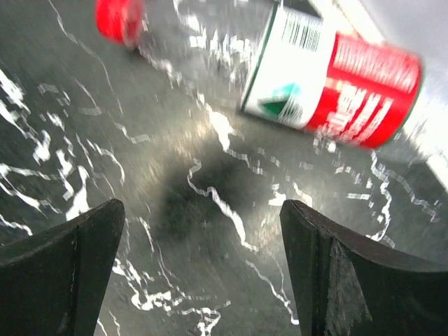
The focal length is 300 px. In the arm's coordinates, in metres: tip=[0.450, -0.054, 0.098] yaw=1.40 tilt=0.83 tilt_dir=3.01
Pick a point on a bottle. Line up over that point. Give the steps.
Bottle: pixel (270, 63)
Going straight down, the gripper lands at: (208, 188)
Offset right in the picture ~ 0.036 m
Offset up in the picture ~ 0.075 m
Picture right, in the arm's axes = (cos(yaw), sin(yaw)) = (cos(1.40), sin(1.40)) = (0.170, 0.985)
Picture up, in the arm's axes = (-sin(yaw), cos(yaw)) = (-0.985, 0.170)
Move = offset right * picture right + offset up * picture up = 0.036 * (0.170, 0.985) + 0.075 * (-0.985, 0.170) = (-0.068, 0.048) m
Goal = tip + move = (0.450, -0.054) + (-0.068, 0.048) = (0.382, -0.006) m
Length of the move = sqrt((-0.068)**2 + 0.048**2) = 0.083 m
Already lined up (within 0.02 m)? 0.083 >= 0.02, so no
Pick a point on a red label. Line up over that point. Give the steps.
Red label: pixel (371, 89)
Going straight down, the gripper lands at: (208, 188)
Offset right in the picture ~ 0.089 m
Offset up in the picture ~ 0.060 m
Picture right, in the arm's axes = (cos(yaw), sin(yaw)) = (cos(1.40), sin(1.40)) = (0.170, 0.985)
Picture up, in the arm's axes = (-sin(yaw), cos(yaw)) = (-0.985, 0.170)
Move = offset right * picture right + offset up * picture up = 0.089 * (0.170, 0.985) + 0.060 * (-0.985, 0.170) = (-0.044, 0.098) m
Goal = tip + move = (0.450, -0.054) + (-0.044, 0.098) = (0.406, 0.044) m
Length of the move = sqrt((-0.044)**2 + 0.098**2) = 0.107 m
Already lined up (within 0.02 m)? 0.107 >= 0.02, so no
